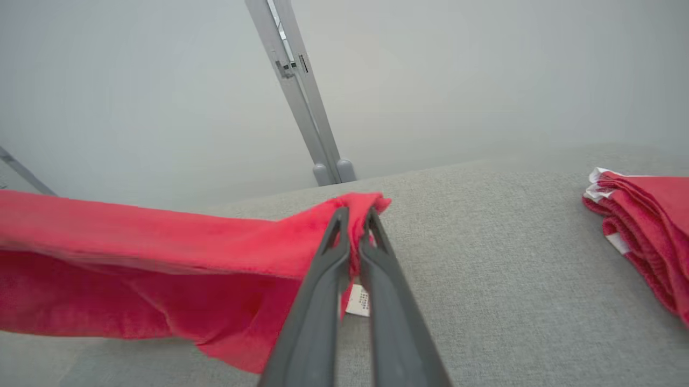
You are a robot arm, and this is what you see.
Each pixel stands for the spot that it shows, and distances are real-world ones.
Input: Tell me how far it is between pixel column 499, row 56 and pixel column 318, row 189. Reply in plain English.
Output: The straight-line distance between pixel column 499, row 56 and pixel column 318, row 189 is 43.8 centimeters.
Input: What's the length of the vector from pixel column 209, row 117 to pixel column 490, row 256? Reply in plain English.
Output: Pixel column 209, row 117 and pixel column 490, row 256 are 66.7 centimeters apart.
Input: farther from camera: pixel column 499, row 56 than pixel column 209, row 117? (Y/N)
Output: N
Input: Give me the depth of pixel column 632, row 126. Reply in plain English.
Output: Measured from the camera, pixel column 632, row 126 is 56.2 centimeters away.
Input: Pick the farther one: pixel column 490, row 256 or pixel column 282, row 132. Reply in plain English.
Output: Of pixel column 490, row 256 and pixel column 282, row 132, the camera is farther from pixel column 282, row 132.
